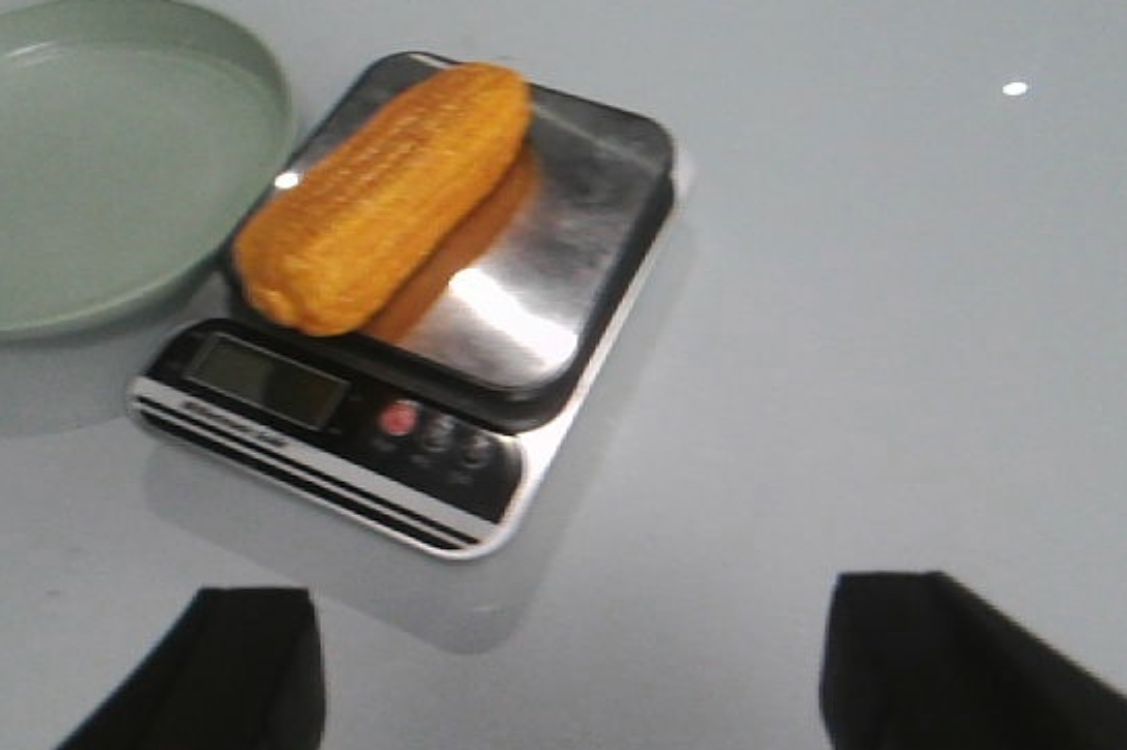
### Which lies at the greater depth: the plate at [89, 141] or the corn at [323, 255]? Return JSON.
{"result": "plate"}

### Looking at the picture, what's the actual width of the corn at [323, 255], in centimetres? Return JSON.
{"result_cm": 4.5}

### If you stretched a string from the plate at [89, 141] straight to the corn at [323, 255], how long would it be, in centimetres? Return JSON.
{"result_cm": 19.6}

